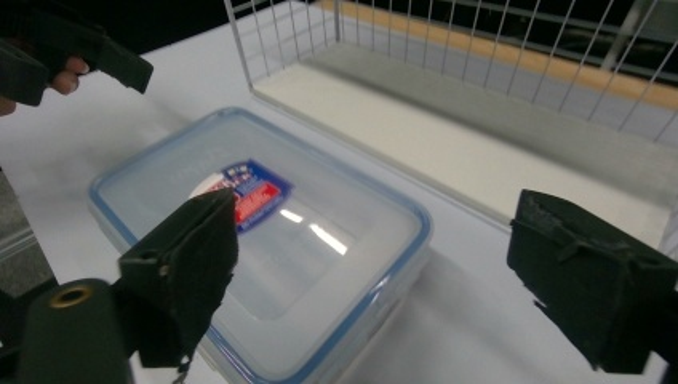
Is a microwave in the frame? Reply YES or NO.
NO.
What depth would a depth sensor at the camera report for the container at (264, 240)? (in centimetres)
18 centimetres.
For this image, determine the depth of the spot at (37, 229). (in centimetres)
28 centimetres.
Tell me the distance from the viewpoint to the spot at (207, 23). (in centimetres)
65 centimetres.
